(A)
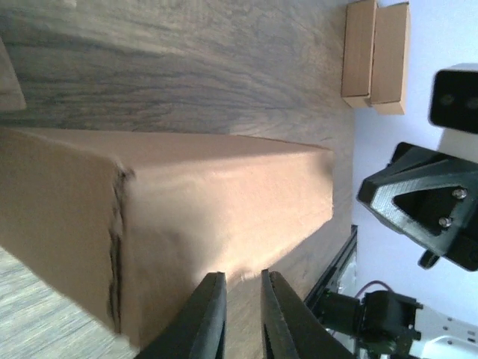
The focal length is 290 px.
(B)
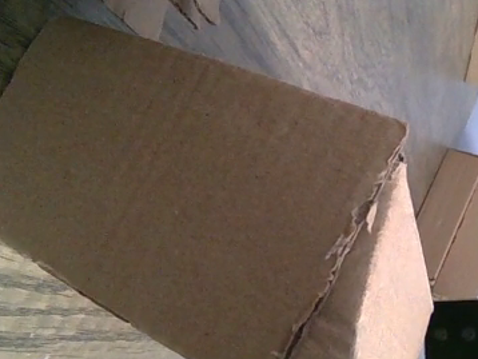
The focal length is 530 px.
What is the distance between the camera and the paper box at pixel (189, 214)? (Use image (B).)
Its depth is about 10.3 cm.
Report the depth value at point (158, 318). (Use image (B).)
Roughly 9.8 cm.
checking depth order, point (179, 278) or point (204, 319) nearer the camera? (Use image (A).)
Point (204, 319) is closer.
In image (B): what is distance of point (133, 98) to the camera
Approximately 11.5 cm.
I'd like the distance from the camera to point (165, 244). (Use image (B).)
Roughly 10.2 cm.
